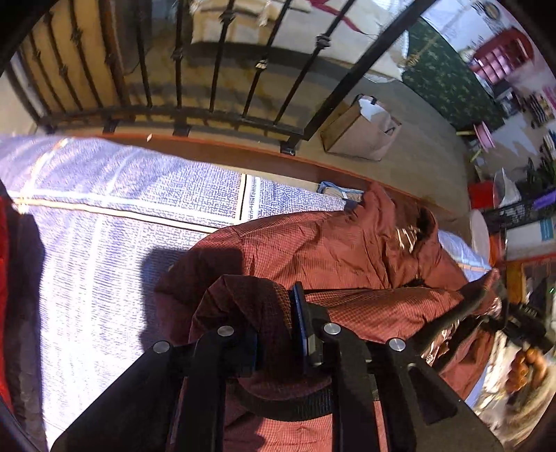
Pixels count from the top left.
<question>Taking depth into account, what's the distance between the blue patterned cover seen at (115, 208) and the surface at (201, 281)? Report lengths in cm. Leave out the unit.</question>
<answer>12.0</answer>
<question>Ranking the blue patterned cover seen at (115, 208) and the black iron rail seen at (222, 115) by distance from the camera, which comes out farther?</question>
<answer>black iron rail</answer>
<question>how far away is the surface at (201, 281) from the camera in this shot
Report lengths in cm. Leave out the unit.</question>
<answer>15.8</answer>
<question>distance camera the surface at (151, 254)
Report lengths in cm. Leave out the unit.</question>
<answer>17.3</answer>
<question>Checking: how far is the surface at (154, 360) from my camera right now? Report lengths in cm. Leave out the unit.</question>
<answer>5.7</answer>
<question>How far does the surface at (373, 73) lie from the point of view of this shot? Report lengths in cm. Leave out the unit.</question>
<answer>71.0</answer>
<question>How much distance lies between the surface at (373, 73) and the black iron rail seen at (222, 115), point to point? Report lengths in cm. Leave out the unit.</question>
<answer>73.5</answer>
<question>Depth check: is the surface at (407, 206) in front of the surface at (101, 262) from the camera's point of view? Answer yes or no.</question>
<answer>no</answer>
